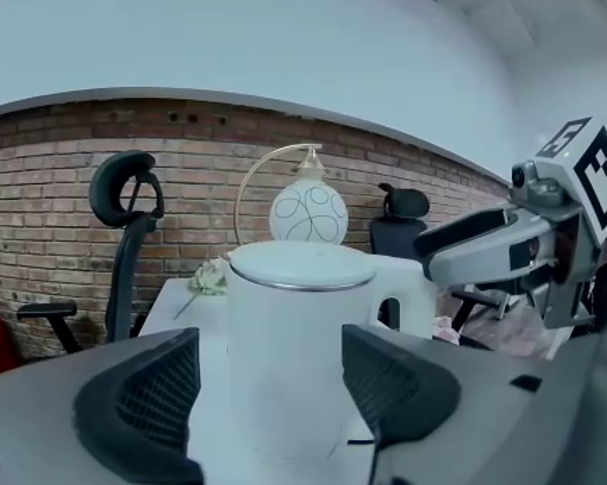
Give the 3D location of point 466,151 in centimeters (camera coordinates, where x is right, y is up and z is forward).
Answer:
(110.1, 57.8, 117.4)

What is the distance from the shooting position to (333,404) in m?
0.16

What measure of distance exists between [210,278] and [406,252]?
2.576 feet

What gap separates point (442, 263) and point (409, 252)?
0.83 metres

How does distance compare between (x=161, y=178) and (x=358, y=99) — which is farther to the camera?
(x=358, y=99)

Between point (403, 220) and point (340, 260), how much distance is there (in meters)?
0.88

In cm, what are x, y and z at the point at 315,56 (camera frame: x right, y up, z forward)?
(6.9, 73.9, 67.0)

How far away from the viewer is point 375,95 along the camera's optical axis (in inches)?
31.95

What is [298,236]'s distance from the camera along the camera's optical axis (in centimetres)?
30.6

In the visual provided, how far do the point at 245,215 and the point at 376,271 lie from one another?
2.357ft

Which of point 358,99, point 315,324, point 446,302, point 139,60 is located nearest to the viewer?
point 315,324

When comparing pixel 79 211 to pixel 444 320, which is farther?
pixel 444 320

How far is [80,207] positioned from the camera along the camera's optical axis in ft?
1.74

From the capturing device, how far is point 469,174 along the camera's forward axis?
146.9cm

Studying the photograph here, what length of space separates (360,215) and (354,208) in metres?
0.05

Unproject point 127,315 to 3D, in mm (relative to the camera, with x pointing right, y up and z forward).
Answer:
(-295, -132, 281)

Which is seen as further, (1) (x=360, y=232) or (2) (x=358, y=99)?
(1) (x=360, y=232)

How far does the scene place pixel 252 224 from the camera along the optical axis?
83.0cm

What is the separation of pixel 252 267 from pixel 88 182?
0.88 meters

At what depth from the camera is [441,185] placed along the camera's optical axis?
4.297 feet

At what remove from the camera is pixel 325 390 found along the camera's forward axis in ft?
0.50

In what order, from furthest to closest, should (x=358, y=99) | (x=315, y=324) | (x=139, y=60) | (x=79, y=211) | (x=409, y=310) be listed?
(x=358, y=99) > (x=79, y=211) > (x=139, y=60) > (x=409, y=310) > (x=315, y=324)

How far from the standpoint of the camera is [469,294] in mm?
975
